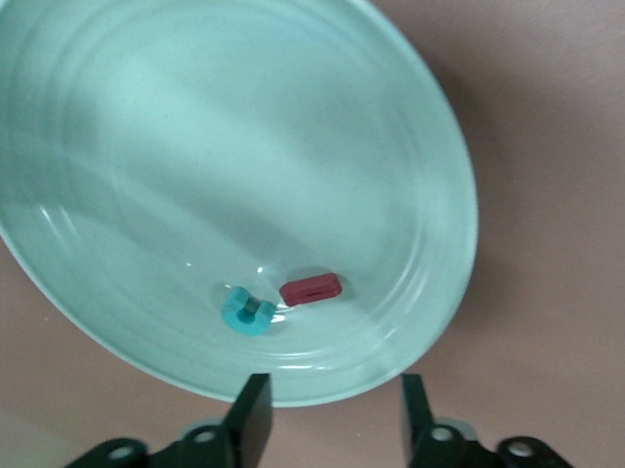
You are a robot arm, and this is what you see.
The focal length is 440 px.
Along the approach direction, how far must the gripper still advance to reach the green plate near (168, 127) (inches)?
0.8 inches
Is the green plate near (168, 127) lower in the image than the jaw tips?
no
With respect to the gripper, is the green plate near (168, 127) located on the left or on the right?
left
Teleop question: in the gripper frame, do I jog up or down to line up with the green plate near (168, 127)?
up
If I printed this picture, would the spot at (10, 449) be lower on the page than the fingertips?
yes
